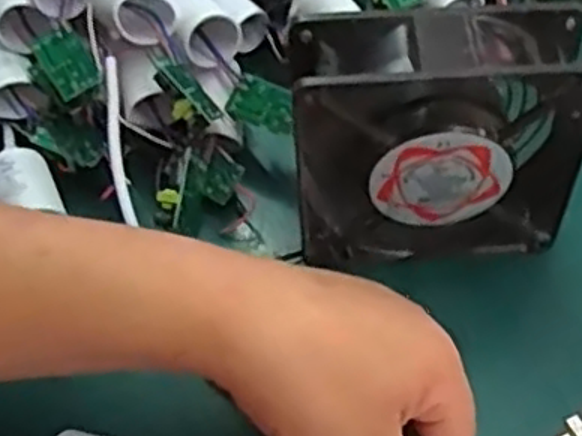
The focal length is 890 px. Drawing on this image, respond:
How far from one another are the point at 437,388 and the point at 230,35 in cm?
21.2

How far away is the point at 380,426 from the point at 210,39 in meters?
0.217

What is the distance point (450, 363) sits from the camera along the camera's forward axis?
307 millimetres

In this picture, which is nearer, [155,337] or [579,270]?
[155,337]

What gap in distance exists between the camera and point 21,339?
29.9 cm

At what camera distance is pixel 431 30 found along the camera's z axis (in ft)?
1.109

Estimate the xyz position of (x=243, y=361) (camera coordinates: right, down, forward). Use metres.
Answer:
(-0.015, 0.046, 0.282)

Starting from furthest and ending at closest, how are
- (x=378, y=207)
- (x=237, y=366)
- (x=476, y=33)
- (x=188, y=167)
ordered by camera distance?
(x=188, y=167) > (x=378, y=207) > (x=476, y=33) > (x=237, y=366)

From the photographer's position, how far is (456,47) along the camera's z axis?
33.2 centimetres

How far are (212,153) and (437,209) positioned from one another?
0.386ft

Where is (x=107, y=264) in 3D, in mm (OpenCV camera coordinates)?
(-57, 15, 286)

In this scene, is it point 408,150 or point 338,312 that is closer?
point 338,312

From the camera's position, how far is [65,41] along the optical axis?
17.03 inches

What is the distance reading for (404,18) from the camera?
0.345 metres

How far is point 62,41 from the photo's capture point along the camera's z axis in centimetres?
43.3

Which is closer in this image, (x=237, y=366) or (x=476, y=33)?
(x=237, y=366)

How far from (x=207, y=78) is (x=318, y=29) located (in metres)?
0.111

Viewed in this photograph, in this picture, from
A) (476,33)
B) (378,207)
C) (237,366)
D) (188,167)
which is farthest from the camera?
(188,167)

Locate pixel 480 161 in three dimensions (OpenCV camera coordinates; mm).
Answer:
(78, -24, 360)

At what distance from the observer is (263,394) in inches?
11.22

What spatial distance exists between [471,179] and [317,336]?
121 millimetres

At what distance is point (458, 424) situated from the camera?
320 mm

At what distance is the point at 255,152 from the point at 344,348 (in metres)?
0.199
